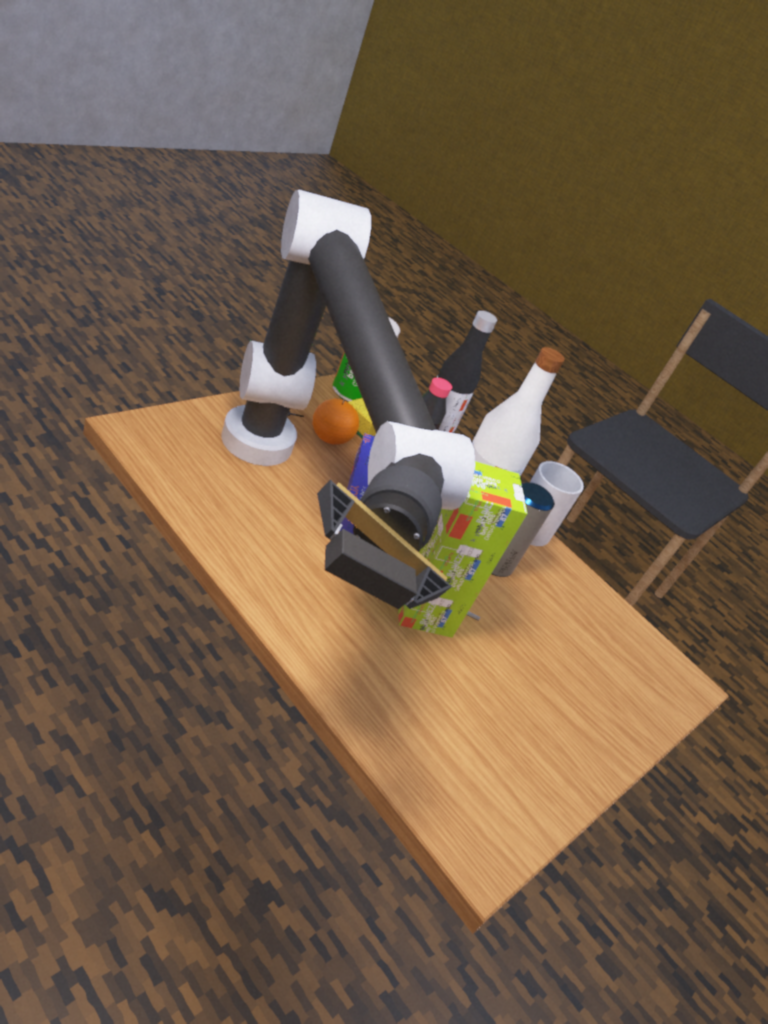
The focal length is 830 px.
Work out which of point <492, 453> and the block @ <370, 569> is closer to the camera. The block @ <370, 569>
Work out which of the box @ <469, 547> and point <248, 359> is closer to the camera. The box @ <469, 547>
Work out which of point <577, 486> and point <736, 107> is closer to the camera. Point <577, 486>
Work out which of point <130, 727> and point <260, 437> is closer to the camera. Point <260, 437>
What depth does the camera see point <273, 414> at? 1.100 metres
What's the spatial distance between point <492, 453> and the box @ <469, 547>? 0.177 metres
